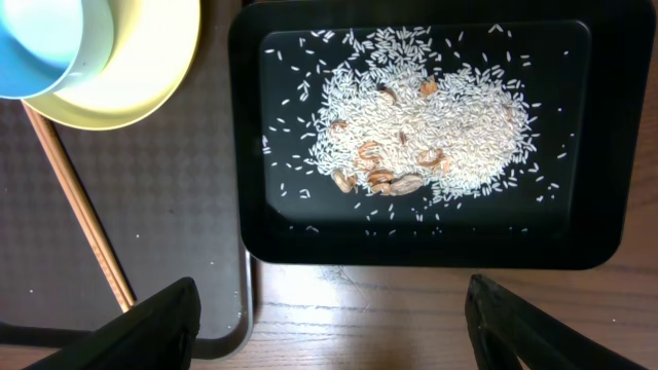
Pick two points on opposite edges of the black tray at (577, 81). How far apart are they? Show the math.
Physical size ≈ 27.8 cm
Edge pixels: (236, 135), (637, 134)
Size in the image = √((637 - 236)² + (135 - 134)²) = 401 px
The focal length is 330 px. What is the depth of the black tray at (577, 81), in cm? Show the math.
Depth = focal length × physical size / size in the image = 330 × 27.8 / 401 = 22.9 cm
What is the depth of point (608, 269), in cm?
27.4
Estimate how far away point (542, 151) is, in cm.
25.9
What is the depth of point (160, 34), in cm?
26.6
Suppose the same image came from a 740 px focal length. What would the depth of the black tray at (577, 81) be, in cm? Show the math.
Depth = focal length × physical size / size in the image = 740 × 27.8 / 401 = 51.3 cm
